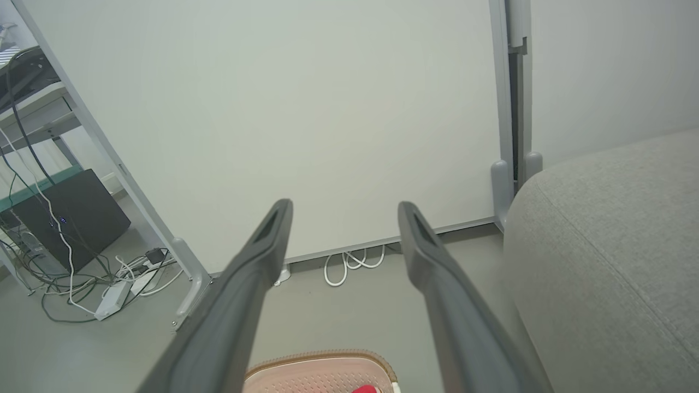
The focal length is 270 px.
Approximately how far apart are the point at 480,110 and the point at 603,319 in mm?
480

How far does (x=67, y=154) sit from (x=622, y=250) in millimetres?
2464

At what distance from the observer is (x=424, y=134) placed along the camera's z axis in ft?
2.060

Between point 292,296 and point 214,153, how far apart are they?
0.467 m

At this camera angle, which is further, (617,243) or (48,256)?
(48,256)

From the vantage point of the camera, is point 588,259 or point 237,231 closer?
point 588,259

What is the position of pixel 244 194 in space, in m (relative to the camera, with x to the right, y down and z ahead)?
(-0.283, -0.003, 0.739)

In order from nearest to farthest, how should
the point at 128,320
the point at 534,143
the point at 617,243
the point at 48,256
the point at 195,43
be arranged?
the point at 617,243 → the point at 195,43 → the point at 534,143 → the point at 128,320 → the point at 48,256

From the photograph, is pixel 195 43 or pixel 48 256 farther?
pixel 48 256

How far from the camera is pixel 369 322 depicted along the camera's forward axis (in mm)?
650

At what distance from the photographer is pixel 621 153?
1.149ft

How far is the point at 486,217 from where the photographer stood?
0.728 m

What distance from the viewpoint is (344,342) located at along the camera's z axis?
626 mm

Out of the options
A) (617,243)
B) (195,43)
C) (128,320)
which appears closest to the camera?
(617,243)

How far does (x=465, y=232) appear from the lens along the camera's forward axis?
2.699ft

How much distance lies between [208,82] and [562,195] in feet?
2.289

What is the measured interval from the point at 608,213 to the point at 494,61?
0.404m

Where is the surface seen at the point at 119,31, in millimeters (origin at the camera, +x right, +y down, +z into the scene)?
(-500, -361, 561)

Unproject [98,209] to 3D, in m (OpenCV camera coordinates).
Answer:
(-1.611, 0.093, 1.682)

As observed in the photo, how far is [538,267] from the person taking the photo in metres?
0.339

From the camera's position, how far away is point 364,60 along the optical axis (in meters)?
0.561

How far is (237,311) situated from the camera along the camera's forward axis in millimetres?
66

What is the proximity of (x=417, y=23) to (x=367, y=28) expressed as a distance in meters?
0.100
